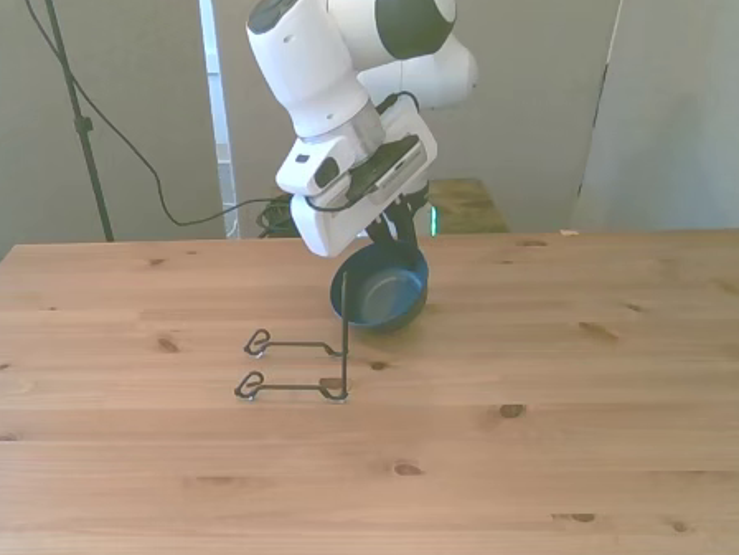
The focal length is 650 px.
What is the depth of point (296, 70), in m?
0.626
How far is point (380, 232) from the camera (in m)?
0.761
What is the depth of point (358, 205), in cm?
72.3
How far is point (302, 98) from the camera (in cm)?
64.4
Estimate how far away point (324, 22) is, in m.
0.625
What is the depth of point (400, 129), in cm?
73.2
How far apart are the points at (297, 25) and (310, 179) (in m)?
0.146
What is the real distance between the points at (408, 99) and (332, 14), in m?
0.138
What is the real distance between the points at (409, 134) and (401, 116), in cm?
2.6
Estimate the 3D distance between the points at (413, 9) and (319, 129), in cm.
14.4
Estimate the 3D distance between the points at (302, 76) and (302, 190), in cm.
11.2
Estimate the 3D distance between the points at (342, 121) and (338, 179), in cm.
6.0
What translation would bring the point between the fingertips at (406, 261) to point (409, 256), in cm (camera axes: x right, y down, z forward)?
0.2, -0.6, -1.5
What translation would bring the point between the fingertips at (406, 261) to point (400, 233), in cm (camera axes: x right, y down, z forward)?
-1.3, -3.2, -3.2
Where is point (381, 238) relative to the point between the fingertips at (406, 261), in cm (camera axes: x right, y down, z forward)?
-3.5, -2.6, -3.2
